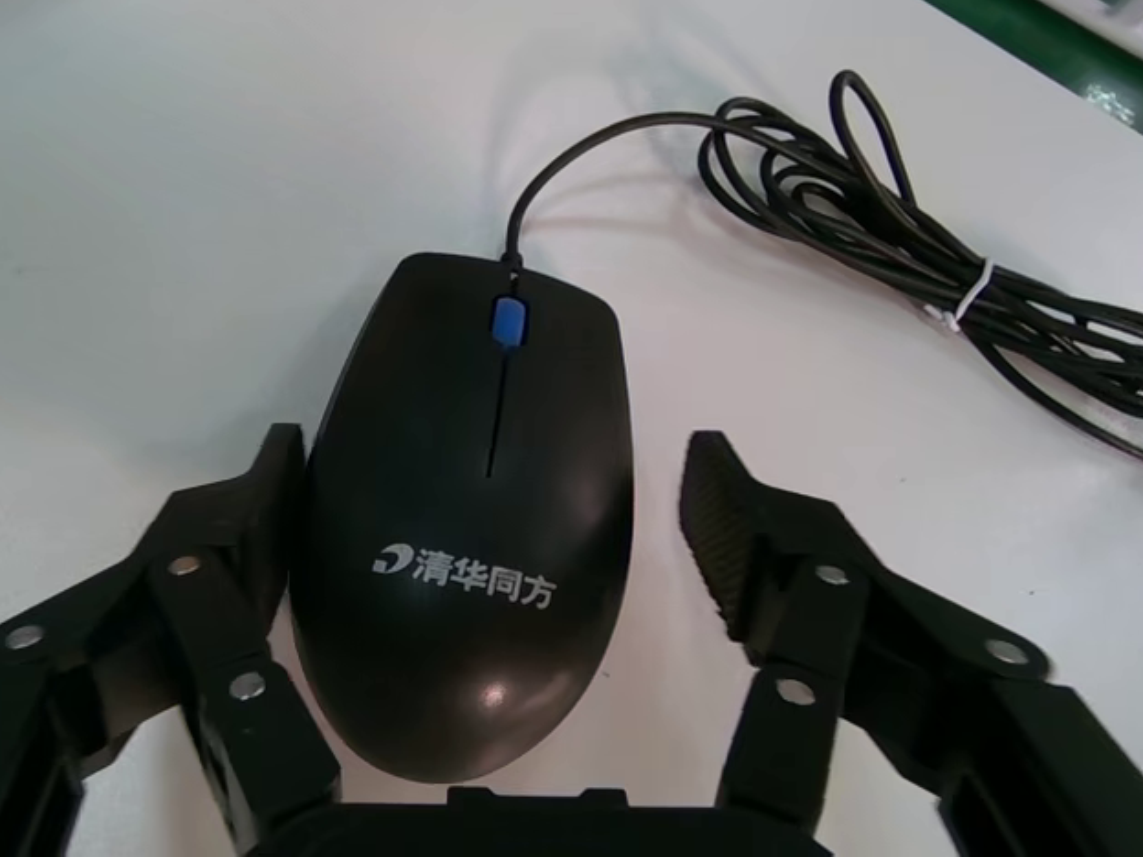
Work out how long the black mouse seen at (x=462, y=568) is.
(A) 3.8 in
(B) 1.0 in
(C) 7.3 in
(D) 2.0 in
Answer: A
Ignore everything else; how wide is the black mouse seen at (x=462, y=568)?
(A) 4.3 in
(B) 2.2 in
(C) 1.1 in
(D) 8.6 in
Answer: B
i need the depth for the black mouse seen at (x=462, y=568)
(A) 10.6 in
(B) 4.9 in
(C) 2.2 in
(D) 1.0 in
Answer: B
